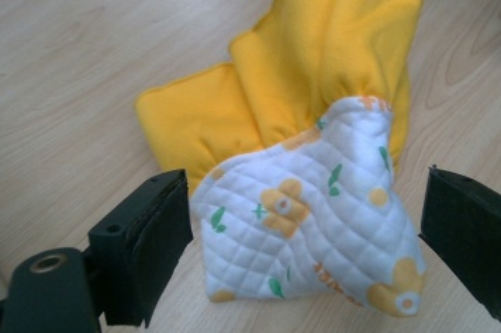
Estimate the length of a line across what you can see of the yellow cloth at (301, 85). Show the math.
Physical size ≈ 15.5 cm
Edges: (138, 109), (406, 71)
Size in pixels = √((406 - 138)² + (109 - 71)²) = 271 px
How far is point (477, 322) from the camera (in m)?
0.167
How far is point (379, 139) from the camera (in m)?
0.124
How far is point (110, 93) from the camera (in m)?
0.235
